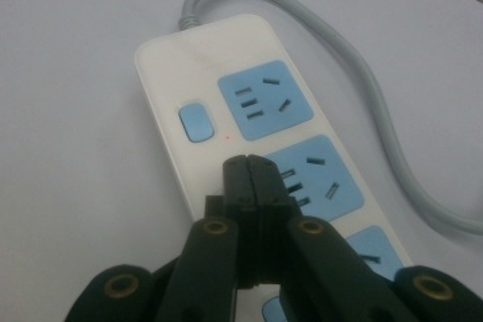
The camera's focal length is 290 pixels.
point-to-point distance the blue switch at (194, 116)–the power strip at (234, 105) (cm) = 2
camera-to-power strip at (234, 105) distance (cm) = 13
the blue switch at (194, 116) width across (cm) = 1
